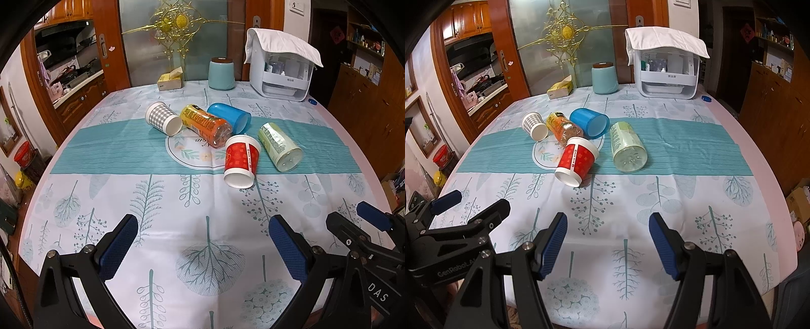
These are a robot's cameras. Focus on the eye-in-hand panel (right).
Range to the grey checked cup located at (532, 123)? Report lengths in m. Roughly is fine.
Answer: The range from the camera to the grey checked cup located at (532, 123) is 0.38 m.
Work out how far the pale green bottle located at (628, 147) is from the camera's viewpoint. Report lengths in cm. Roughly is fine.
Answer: The camera sees the pale green bottle located at (628, 147) at a depth of 26 cm.
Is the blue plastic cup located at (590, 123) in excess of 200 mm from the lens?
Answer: Yes
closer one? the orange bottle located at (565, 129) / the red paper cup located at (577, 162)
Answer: Of the two, the orange bottle located at (565, 129) and the red paper cup located at (577, 162), the one nearest the camera is the red paper cup.
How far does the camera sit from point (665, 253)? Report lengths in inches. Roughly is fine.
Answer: The estimated depth of point (665, 253) from the camera is 3 in.
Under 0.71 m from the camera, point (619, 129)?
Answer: Yes
